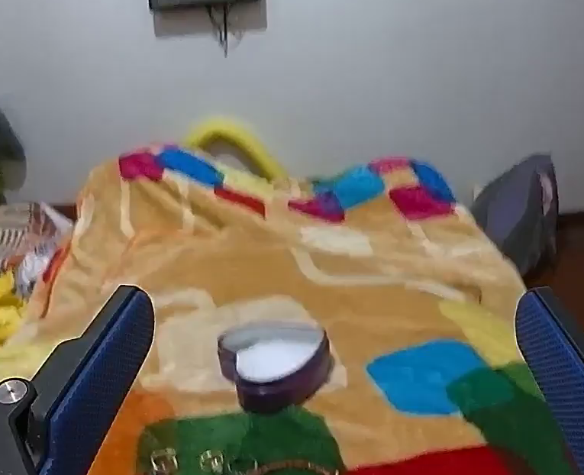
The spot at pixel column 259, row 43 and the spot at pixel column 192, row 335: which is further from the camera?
the spot at pixel column 259, row 43
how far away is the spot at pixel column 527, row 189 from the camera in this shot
4.8 ft, roughly.
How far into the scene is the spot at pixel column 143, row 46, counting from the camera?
Roughly 5.1 ft from the viewpoint.
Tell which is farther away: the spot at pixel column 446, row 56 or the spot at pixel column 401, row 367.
The spot at pixel column 446, row 56.
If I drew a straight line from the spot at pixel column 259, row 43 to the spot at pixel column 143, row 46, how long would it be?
They're about 1.4 ft apart.
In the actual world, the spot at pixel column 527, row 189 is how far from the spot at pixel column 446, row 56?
Somewhere around 1.8 ft.
